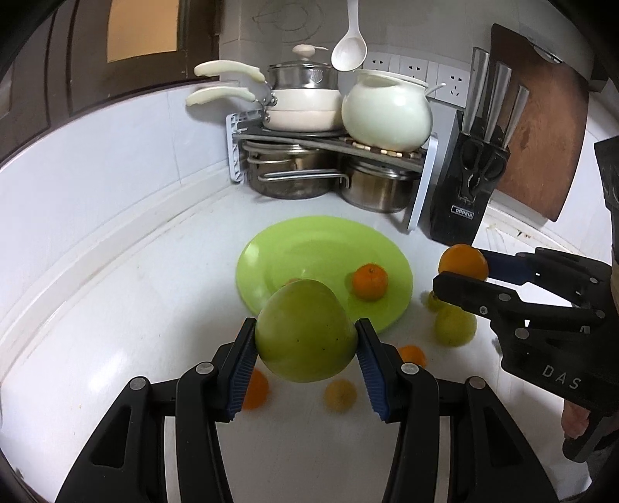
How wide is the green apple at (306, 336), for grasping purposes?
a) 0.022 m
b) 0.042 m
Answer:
b) 0.042 m
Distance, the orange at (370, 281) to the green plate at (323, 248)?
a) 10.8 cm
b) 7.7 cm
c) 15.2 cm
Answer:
a) 10.8 cm
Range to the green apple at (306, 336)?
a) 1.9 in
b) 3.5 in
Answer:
b) 3.5 in
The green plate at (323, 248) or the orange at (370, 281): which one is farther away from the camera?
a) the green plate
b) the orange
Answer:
a) the green plate
